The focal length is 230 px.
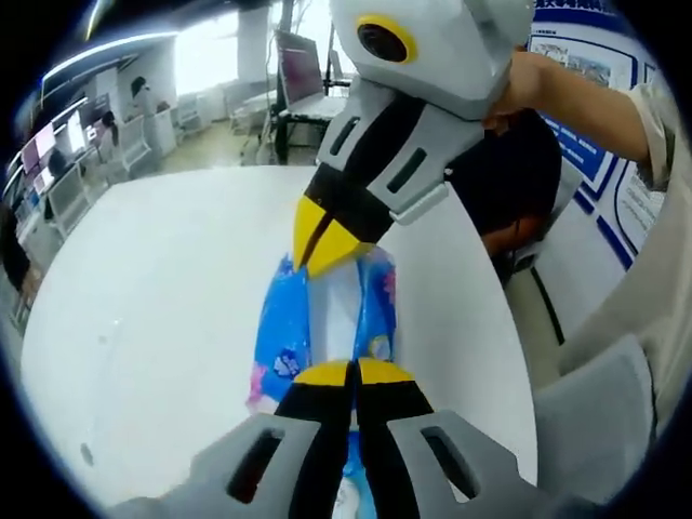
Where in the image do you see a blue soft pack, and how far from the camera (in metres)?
(284, 334), 0.120 metres

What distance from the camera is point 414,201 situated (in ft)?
0.346

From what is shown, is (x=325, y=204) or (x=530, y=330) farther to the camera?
(x=530, y=330)

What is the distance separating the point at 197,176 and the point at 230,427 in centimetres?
55.7

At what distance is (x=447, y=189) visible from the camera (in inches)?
3.97

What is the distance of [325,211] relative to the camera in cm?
12.2

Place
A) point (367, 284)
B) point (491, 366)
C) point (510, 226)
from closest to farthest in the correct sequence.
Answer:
point (367, 284), point (491, 366), point (510, 226)

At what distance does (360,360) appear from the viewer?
4.18 inches

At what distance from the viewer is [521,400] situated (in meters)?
0.181

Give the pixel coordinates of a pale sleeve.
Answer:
(655, 124)

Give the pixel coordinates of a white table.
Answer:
[152, 315]

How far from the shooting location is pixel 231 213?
0.361m

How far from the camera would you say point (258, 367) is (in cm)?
11.5

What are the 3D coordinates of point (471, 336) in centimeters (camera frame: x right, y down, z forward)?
(14.4, 9.7, 24.3)

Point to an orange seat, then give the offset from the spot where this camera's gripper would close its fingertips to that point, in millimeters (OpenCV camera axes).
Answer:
(514, 233), offset (479, -124, 437)

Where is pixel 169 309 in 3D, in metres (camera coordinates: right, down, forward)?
(-0.245, 0.069, 0.223)

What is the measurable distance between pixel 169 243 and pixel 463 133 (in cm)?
42.8

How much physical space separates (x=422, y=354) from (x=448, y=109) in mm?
228

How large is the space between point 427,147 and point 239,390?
9.95 inches

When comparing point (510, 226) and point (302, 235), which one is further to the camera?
point (510, 226)

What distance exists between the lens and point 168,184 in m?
0.433
